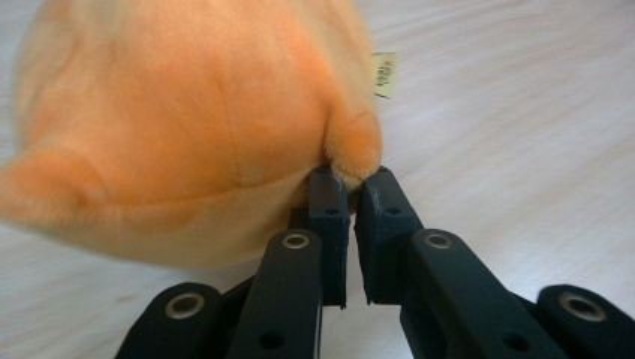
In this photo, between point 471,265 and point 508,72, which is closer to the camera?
point 471,265

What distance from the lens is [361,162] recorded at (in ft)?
0.33

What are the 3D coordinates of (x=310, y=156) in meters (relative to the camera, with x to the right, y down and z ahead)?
(-0.002, -0.008, 0.105)

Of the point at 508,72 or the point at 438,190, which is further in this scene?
the point at 508,72

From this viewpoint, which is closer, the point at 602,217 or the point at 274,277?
the point at 274,277

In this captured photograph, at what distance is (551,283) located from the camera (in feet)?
0.48

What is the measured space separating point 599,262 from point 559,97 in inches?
3.81

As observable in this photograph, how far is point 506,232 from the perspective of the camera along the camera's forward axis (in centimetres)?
15.8

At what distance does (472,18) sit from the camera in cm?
22.0

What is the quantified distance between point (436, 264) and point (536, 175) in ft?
0.46

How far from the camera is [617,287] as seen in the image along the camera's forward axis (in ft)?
0.48

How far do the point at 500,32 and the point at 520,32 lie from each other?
1.3 centimetres

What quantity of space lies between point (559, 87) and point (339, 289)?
0.20 metres

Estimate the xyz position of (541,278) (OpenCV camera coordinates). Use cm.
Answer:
(10.3, 4.6, 14.8)

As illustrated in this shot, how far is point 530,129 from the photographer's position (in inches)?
7.17

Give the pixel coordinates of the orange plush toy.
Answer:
[186,112]

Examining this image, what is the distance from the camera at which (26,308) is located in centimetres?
14.4

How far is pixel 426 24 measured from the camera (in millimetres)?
218
